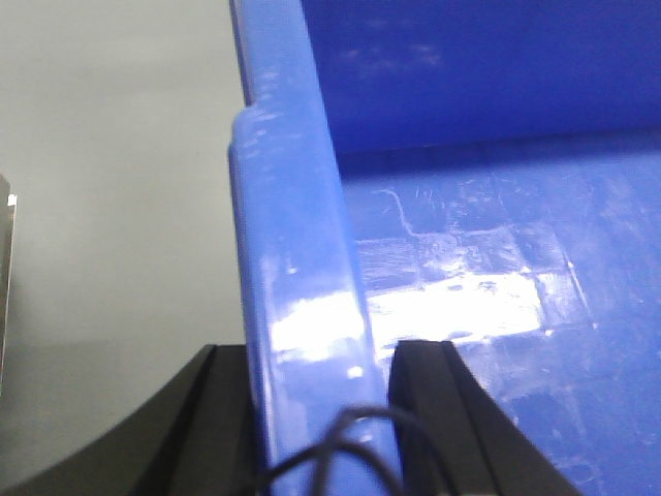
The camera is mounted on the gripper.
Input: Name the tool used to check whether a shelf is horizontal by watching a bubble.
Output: a spirit level
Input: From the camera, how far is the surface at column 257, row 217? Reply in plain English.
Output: Around 11.0 cm.
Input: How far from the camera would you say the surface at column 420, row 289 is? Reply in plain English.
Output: About 28.8 cm from the camera.
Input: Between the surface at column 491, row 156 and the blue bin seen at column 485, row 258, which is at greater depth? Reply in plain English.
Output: The surface at column 491, row 156 is farther.
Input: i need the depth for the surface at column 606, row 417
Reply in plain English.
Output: 25.4 cm or so.
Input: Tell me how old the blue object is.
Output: The photo can't show how old the blue object is.
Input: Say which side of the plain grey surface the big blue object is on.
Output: the right side
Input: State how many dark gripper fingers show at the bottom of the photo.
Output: two
